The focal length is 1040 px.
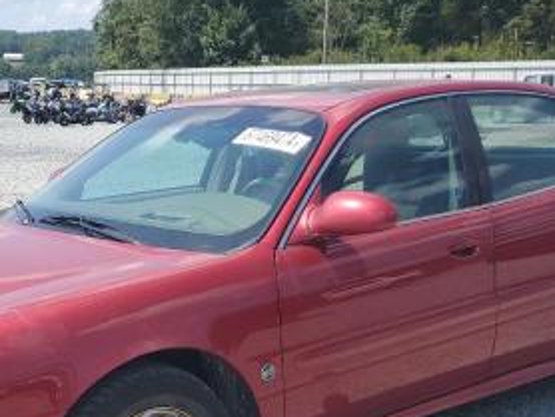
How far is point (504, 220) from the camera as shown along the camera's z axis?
438 cm

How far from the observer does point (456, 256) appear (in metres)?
4.14

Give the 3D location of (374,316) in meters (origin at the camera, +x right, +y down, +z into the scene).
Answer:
(0.36, 0.40, 3.83)

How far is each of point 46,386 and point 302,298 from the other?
102cm

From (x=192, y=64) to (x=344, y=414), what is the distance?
75.4m

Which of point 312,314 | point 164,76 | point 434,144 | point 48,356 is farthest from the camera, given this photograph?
point 164,76

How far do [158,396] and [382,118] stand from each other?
1.57 m

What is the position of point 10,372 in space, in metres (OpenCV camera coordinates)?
(-0.77, 0.47, 2.92)

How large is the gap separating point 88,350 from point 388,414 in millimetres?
1407

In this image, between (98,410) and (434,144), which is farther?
(434,144)

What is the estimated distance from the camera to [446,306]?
4.10 metres

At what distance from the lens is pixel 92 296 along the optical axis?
10.5 ft

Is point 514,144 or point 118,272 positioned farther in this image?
point 514,144

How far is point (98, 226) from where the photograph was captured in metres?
3.97

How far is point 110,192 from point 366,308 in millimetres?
1235

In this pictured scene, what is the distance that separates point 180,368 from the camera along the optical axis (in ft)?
11.2

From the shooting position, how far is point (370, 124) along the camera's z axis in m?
4.12

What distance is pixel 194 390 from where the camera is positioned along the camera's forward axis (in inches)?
130

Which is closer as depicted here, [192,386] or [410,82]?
[192,386]

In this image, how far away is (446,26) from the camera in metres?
78.0

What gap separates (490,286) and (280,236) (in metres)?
1.08

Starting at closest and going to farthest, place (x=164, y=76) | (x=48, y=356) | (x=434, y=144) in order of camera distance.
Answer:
(x=48, y=356) < (x=434, y=144) < (x=164, y=76)

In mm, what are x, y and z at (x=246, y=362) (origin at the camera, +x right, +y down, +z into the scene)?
(-104, 519, 3466)
